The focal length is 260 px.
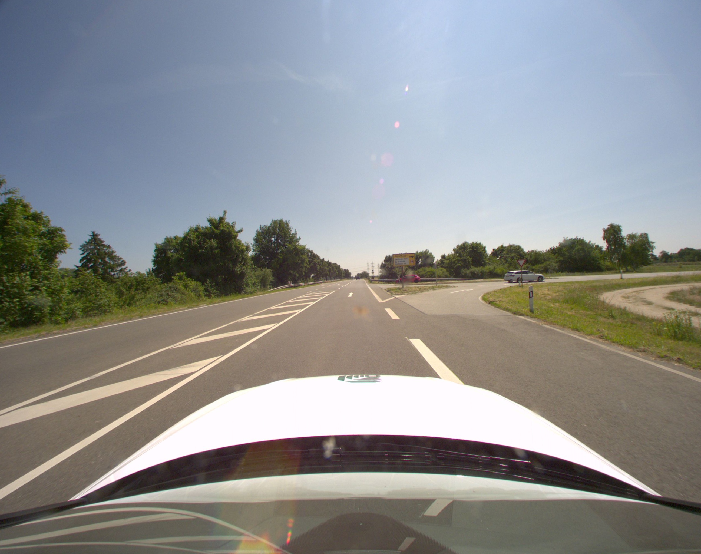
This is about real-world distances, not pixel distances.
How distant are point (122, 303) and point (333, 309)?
13213 mm

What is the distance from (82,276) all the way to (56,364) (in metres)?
13.2

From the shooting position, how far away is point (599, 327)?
23.0ft

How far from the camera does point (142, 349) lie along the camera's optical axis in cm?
580

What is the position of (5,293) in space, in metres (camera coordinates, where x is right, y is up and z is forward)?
(-13.11, -0.68, 9.81)

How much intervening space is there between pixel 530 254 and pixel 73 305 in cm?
8778

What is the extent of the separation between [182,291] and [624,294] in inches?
1244

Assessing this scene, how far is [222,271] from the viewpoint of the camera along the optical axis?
88.8ft

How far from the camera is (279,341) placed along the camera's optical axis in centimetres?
639

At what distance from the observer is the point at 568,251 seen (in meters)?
63.0

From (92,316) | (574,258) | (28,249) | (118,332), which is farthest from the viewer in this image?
(574,258)

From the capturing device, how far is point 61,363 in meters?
4.97

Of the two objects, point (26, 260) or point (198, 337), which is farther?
point (26, 260)

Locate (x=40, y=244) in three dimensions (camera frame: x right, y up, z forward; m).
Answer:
(-13.21, 1.26, 11.00)

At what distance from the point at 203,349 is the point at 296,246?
4021 centimetres

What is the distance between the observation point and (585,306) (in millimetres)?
12060

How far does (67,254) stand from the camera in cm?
1192

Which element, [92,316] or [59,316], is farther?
[92,316]

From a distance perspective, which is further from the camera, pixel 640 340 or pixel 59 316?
pixel 59 316

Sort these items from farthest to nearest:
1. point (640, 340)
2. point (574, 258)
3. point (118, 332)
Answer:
point (574, 258) → point (118, 332) → point (640, 340)

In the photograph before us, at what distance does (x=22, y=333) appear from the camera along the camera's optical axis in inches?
331

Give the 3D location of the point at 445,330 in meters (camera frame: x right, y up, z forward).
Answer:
(2.47, -1.49, 7.18)

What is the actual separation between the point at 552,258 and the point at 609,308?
7052cm
